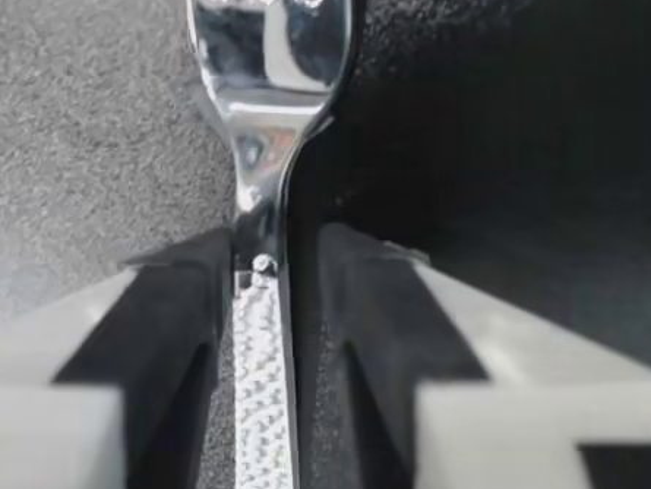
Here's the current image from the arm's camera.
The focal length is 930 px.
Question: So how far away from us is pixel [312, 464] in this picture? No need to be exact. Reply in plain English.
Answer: Approximately 16cm.

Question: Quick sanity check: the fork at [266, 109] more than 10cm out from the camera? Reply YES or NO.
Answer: YES

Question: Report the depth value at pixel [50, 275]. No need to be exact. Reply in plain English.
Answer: Roughly 16cm.

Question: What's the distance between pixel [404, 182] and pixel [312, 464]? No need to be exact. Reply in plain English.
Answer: Straight line: 5cm.

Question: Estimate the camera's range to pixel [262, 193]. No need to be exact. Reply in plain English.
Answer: Roughly 14cm from the viewpoint.

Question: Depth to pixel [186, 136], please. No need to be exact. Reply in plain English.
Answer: It's 15cm away.

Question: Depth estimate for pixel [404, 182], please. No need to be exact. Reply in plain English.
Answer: It's about 14cm away.

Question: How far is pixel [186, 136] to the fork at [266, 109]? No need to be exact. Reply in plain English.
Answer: It's about 2cm.

